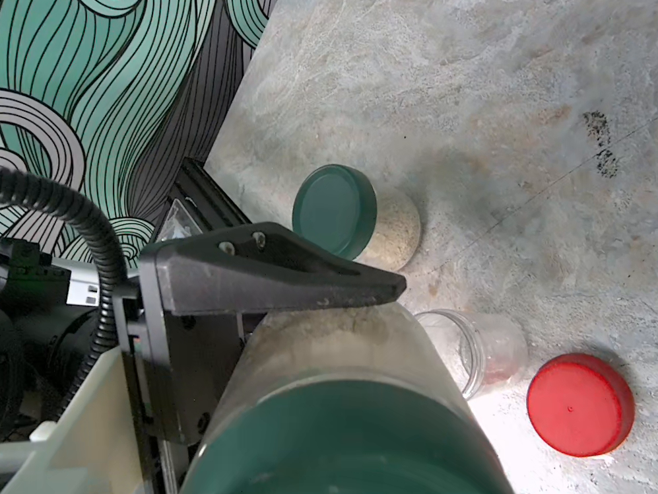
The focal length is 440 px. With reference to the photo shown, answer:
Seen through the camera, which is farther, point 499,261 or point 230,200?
point 230,200

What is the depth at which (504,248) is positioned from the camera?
0.399 metres

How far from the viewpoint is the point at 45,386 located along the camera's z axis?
7.56 inches

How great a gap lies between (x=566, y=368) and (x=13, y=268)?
0.364 m

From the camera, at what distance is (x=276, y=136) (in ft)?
2.013

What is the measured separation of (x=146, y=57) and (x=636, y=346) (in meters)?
0.644

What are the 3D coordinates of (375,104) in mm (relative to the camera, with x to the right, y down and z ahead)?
(53, -149, 512)

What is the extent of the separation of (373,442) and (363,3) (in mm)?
556

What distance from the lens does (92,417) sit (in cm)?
13.0

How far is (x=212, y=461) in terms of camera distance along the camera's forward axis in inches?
3.30

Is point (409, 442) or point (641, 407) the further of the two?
point (641, 407)

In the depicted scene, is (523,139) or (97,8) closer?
(523,139)

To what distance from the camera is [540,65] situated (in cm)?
40.3

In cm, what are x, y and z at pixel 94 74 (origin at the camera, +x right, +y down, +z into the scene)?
(-30.9, -21.0, 59.8)

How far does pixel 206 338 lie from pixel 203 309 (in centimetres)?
1.8

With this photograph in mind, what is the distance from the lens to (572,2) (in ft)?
1.291

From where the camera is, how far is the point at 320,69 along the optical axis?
0.575 meters

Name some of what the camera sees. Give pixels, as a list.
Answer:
- jar (338,347)
